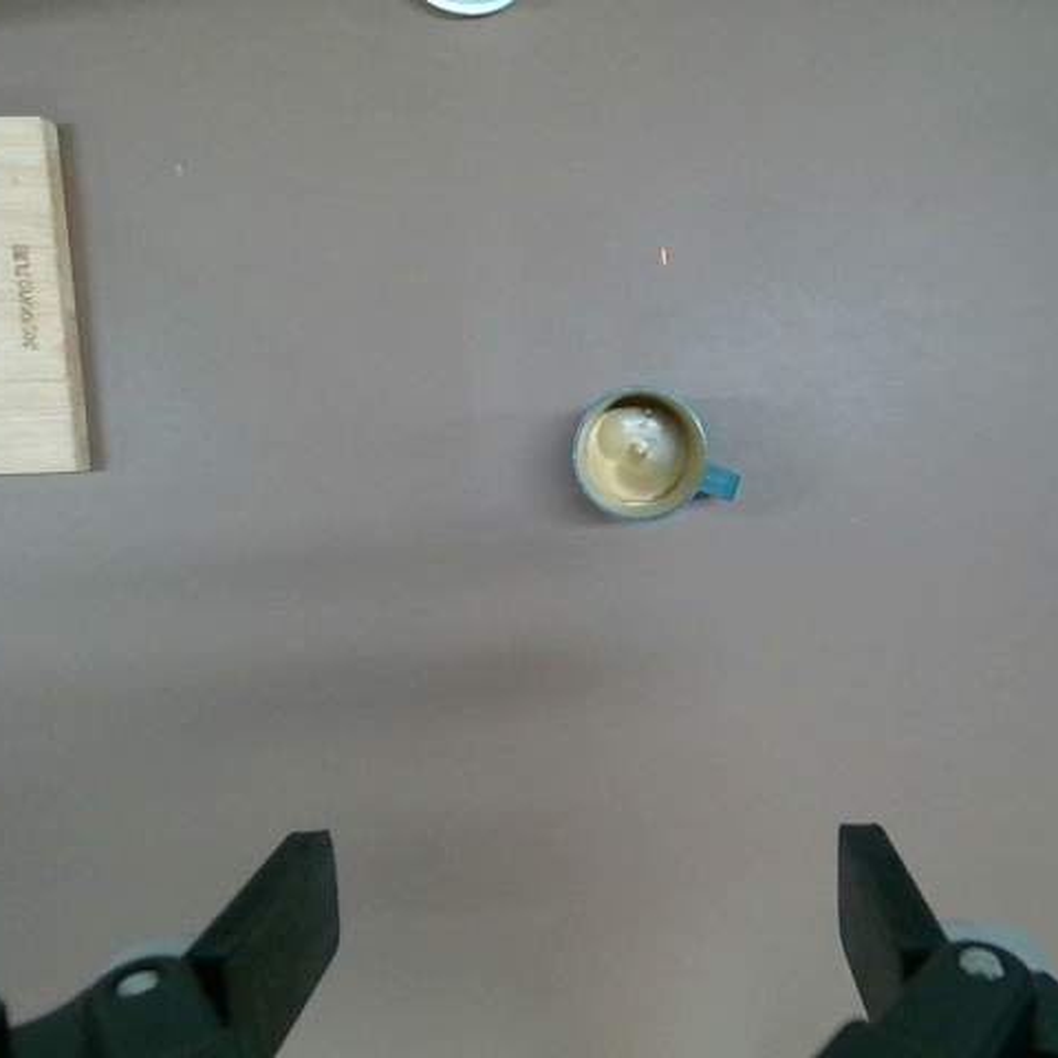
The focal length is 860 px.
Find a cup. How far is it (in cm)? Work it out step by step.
Pixel: (642, 463)
Edges: (574, 471), (704, 436)
Size in pixels = √((704 − 574)² + (471 − 436)²) = 135 px
Real size ≈ 9.1 cm
Distance = focal length × real size / size in pixels = 860 × 9.1 / 135 = 58.0 cm
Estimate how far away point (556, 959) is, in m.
0.65
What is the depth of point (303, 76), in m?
0.58
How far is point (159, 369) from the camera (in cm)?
59.7
